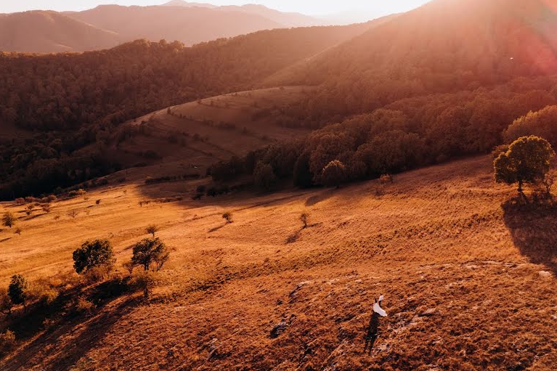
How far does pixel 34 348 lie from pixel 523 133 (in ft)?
309

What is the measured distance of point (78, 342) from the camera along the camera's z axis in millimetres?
34476

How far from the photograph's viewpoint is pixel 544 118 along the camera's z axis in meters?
72.0

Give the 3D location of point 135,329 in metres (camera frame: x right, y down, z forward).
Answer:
(-15.60, 15.66, 35.23)

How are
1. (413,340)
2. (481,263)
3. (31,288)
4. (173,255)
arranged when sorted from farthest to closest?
(173,255), (31,288), (481,263), (413,340)

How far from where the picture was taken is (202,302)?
128ft

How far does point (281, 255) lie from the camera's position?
4760 cm

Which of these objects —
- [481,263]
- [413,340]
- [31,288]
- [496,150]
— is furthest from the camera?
[496,150]

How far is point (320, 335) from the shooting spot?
28.9 m

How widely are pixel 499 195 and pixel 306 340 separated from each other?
41.9m

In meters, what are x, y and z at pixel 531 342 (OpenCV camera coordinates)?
(17.25, 10.73, 22.77)

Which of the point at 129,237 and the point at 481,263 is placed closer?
the point at 481,263

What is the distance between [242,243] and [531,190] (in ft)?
153

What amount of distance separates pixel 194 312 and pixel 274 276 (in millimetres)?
10627

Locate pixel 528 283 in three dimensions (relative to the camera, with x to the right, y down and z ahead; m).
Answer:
(21.94, 8.63, 29.15)

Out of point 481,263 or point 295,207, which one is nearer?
point 481,263

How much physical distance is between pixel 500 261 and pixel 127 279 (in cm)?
4593

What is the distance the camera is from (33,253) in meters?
59.1

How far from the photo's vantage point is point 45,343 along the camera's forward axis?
35085mm

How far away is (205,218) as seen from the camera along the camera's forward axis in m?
79.3

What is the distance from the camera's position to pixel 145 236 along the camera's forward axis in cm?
6883

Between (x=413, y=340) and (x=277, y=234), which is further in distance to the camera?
(x=277, y=234)

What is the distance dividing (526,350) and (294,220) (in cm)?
4458
